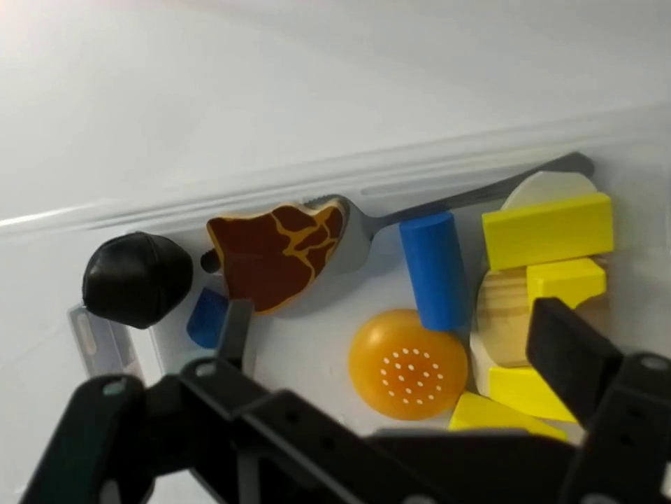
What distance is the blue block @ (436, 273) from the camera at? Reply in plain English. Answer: The blue block @ (436, 273) is at a depth of 27.5 centimeters.
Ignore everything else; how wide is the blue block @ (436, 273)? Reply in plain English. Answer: Measured across, the blue block @ (436, 273) comes to 2.8 centimeters.
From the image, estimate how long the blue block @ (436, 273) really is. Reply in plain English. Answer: At its longest, the blue block @ (436, 273) measures roughly 6.4 centimeters.
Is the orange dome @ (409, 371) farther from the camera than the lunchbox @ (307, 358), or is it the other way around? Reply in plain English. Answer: Of the orange dome @ (409, 371) and the lunchbox @ (307, 358), the one with the larger depth is the lunchbox.
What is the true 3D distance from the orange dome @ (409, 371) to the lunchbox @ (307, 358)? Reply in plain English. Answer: The straight-line distance between the orange dome @ (409, 371) and the lunchbox @ (307, 358) is 7.7 centimeters.
